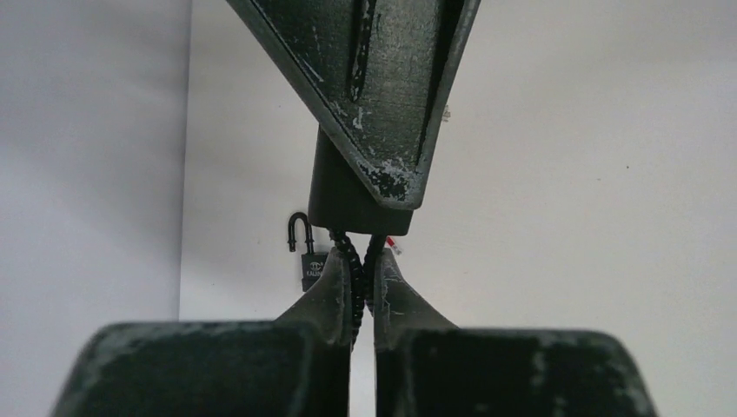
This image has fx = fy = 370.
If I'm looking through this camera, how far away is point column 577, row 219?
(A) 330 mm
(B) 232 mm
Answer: A
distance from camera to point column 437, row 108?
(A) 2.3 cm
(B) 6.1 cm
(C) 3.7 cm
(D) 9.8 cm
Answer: D
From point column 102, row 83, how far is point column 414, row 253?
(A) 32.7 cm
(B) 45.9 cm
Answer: B
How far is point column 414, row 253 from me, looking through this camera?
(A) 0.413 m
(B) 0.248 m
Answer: A
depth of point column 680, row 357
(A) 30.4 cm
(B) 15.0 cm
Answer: A
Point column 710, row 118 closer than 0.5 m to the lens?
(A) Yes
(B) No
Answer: A
